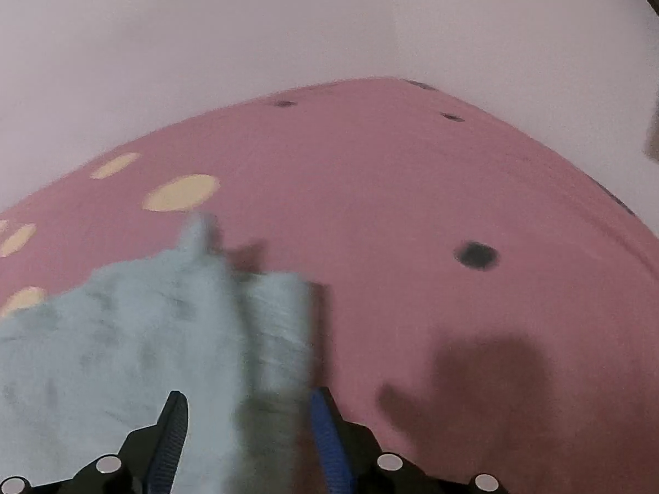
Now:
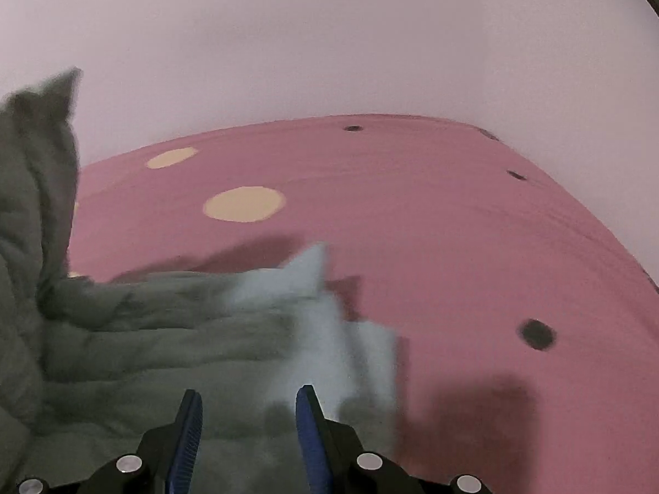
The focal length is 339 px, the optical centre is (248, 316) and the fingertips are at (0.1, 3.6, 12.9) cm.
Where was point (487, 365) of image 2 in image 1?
[423, 297]
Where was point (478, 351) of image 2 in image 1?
[412, 285]
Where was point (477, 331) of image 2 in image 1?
[410, 265]
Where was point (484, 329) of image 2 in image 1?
[417, 262]
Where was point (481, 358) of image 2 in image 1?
[416, 291]
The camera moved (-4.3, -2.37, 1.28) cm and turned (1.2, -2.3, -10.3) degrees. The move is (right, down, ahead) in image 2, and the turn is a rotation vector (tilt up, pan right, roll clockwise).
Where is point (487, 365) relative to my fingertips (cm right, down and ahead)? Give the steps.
Match in image 1: (423, 297)
Lens distortion: too large to triangulate
Depth ~ 22.0 cm
Right of the camera ~ 19.2 cm
Down from the camera ~ 4.0 cm
From the fingertips = (right, down, depth) - fingertips = (19.2, 4.0, 22.0) - (0.1, 3.6, 12.9) = (19.1, 0.4, 9.1) cm
Between the fingers? no
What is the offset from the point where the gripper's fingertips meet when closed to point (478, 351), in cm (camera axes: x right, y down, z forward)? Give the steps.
Match in image 1: (412, 285)
Lens distortion: too large to triangulate
Depth ~ 23.1 cm
Right of the camera ~ 18.9 cm
Down from the camera ~ 2.9 cm
From the fingertips = (right, down, depth) - fingertips = (18.9, 2.9, 23.1) - (0.1, 3.6, 12.9) = (18.8, -0.7, 10.2) cm
Between the fingers? no
